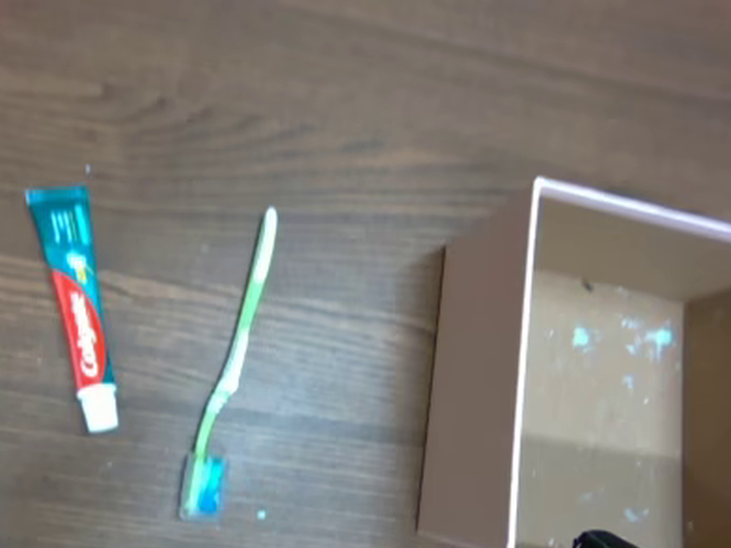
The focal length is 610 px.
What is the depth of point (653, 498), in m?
0.394
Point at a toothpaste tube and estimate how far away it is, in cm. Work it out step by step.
Pixel: (58, 205)
Opposite edges: (55, 188), (91, 432)
Size in pixels = √((91 - 55)² + (432 - 188)²) = 247 px
Actual size ≈ 14.4 cm
Depth = focal length × actual size / size in pixels = 610 × 14.4 / 247 = 35.6 cm
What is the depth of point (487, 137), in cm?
42.7
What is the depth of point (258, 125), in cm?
39.6
